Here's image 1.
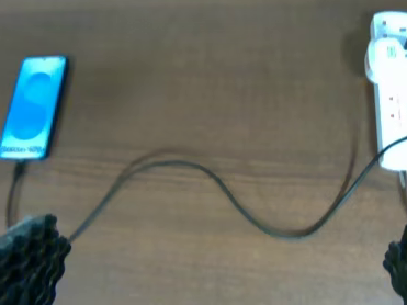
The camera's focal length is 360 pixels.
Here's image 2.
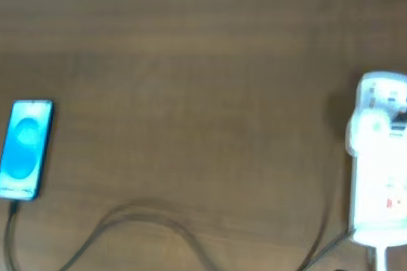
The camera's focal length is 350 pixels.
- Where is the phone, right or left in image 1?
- Left.
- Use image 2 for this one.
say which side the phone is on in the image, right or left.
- Left.
